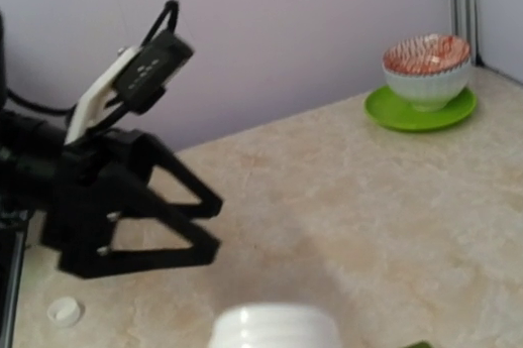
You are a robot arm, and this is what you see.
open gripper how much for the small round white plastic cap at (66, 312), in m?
It measures about 0.031 meters.
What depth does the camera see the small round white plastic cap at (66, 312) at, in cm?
That's 46.5 centimeters.
